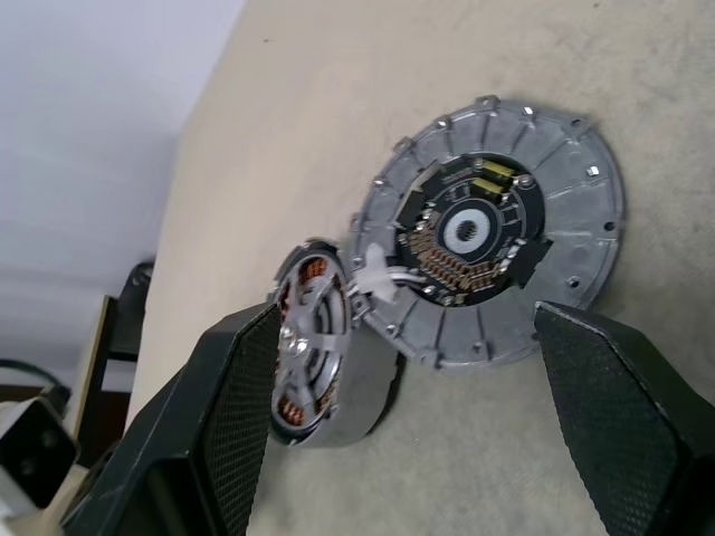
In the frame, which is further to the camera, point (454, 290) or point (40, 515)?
point (40, 515)

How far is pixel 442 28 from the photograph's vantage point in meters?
0.202

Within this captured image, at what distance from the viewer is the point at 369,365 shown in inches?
6.41

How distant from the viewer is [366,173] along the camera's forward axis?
224mm

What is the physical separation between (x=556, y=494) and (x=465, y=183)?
94 millimetres

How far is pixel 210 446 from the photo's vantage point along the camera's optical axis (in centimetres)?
6.1

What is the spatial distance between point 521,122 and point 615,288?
58mm

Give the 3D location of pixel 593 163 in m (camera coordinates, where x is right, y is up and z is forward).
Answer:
(0.065, 0.029, 0.119)

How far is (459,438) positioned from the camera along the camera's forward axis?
13.6 cm

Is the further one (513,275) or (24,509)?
(24,509)

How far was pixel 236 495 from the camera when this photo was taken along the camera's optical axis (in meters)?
0.070

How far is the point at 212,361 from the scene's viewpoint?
0.070 meters

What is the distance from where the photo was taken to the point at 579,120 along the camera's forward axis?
124mm

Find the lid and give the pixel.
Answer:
(492, 229)

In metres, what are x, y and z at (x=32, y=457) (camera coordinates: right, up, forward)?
(-0.153, -0.091, 0.210)

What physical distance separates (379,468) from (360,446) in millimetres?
13

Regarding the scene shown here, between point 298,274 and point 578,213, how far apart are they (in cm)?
12.2

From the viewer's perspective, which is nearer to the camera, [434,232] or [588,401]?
[588,401]
